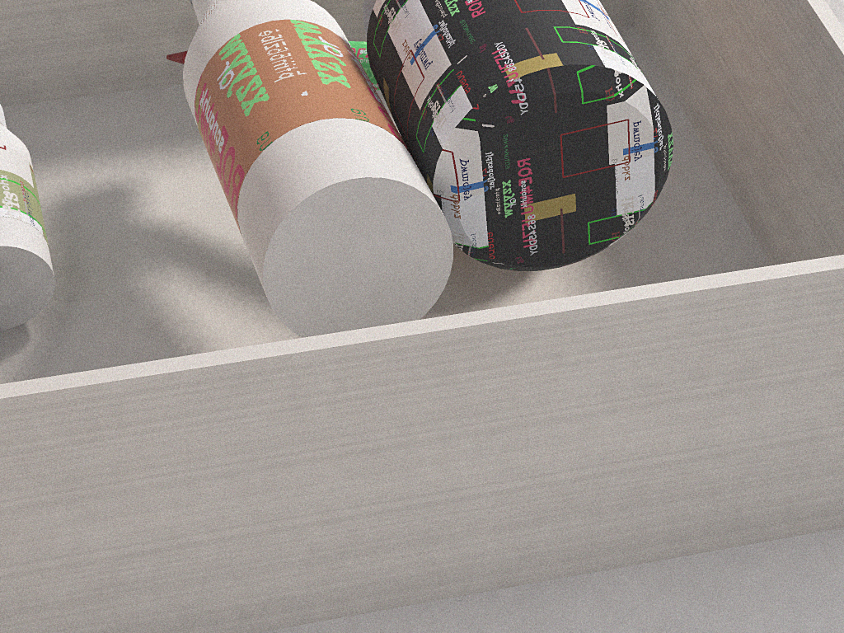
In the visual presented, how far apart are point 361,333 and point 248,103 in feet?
0.353

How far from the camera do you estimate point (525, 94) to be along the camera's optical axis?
764 millimetres

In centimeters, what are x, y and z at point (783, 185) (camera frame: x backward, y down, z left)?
(-92.6, -4.8, -13.4)

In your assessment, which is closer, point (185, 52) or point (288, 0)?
point (288, 0)

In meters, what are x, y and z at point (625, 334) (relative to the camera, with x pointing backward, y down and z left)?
(-0.762, 0.005, -0.062)

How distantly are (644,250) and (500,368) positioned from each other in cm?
21.0

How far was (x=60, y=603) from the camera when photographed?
77.4cm

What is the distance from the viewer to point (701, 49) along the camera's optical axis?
0.989 m

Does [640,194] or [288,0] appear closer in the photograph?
[640,194]

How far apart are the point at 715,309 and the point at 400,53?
137mm

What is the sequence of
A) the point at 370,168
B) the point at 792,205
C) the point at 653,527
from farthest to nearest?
the point at 792,205
the point at 653,527
the point at 370,168

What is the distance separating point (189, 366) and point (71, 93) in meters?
0.314

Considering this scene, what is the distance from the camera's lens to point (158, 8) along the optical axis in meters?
0.996

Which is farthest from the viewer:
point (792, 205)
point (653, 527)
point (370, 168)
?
point (792, 205)

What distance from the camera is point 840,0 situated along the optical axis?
42.94 inches

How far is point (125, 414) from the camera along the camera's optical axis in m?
0.729

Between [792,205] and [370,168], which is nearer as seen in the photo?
[370,168]

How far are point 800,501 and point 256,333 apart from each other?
0.209 m

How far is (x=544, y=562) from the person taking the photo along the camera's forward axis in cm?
82.2

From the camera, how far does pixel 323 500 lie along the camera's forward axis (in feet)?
2.543

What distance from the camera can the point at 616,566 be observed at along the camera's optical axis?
0.834 meters

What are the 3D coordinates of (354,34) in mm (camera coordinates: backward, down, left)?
(-1030, -116, 28)

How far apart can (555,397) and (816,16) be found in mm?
189
